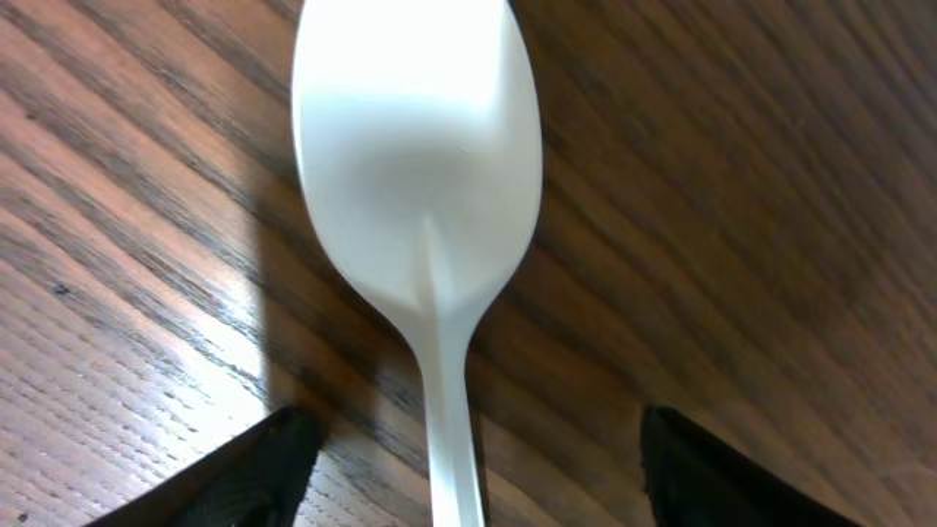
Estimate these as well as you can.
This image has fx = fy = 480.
[request] how far left or right do the fingers have to go to be in line with the white plastic spoon seen at x=417, y=119
(in cm) Tell me briefly.
[reply] Roughly 0.8 cm to the left.
[request] How far is the white plastic spoon seen at x=417, y=119 from the tool's pointing line, up or down, in the wrist camera image? (in cm) Tell me briefly.
[reply] Just 6.0 cm up.
[request] tcp to the white plastic spoon seen at x=417, y=119 along the approach axis, how far
(in cm) Tell me briefly.
[reply] Close to 0.7 cm.
